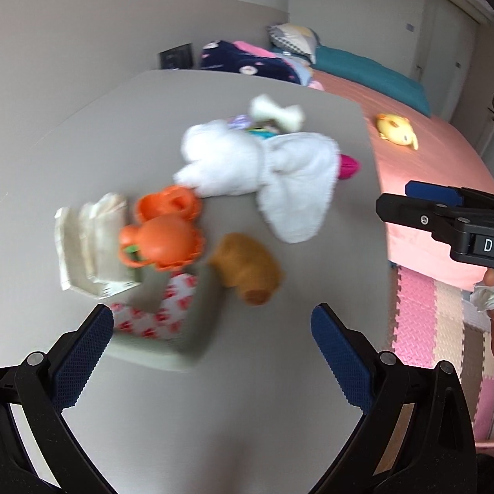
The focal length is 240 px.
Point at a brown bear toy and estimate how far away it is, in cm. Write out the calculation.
Location: (248, 269)
Edge pixels: (219, 244), (275, 291)
Size in the image = √((275 - 219)² + (291 - 244)²) = 73 px
Real size ≈ 4.3 cm
Distance = focal length × real size / size in the image = 240 × 4.3 / 73 = 14.1 cm
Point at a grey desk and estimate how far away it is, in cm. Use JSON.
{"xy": [75, 164], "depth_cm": 24.7}
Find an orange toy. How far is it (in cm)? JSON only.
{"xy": [165, 234], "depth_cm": 15.0}
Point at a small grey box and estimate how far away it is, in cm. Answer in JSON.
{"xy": [173, 348], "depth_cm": 10.8}
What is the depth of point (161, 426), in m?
0.108
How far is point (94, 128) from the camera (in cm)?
29.9
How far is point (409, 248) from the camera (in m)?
0.849
